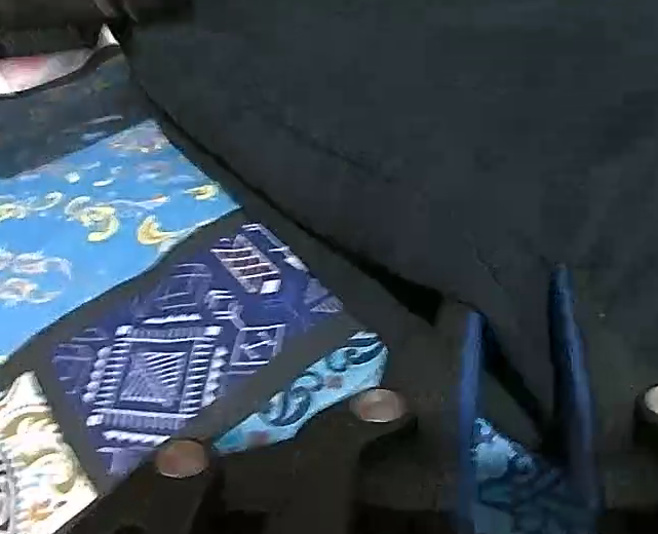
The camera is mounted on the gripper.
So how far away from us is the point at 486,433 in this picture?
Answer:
11.5 cm
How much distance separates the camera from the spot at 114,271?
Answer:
15.7 cm
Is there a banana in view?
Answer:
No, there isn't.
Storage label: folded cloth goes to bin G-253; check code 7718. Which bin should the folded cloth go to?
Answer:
The folded cloth should go to bin G-253.
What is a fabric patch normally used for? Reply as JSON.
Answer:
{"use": "covering holes or decorating cloth"}
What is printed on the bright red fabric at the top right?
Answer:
The fabric at the top right is black, not bright red, and it looks plain.
